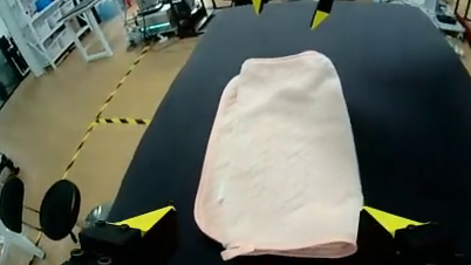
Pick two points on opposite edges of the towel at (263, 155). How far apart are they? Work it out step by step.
Actual size ~ 21.9 cm
Opposite edges: (204, 156), (356, 154)
Size in the image = sqrt((356 - 204)**2 + (156 - 154)**2) = 152 px
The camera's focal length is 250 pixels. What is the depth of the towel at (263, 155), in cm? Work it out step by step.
Distance = focal length * actual size / size in the image = 250 * 21.9 / 152 = 36.0 cm
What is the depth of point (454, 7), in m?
2.034
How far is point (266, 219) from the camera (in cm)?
27.1
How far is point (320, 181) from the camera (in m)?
0.303
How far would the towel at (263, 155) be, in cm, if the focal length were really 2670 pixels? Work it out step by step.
Distance = focal length * actual size / size in the image = 2670 * 21.9 / 152 = 384.7 cm
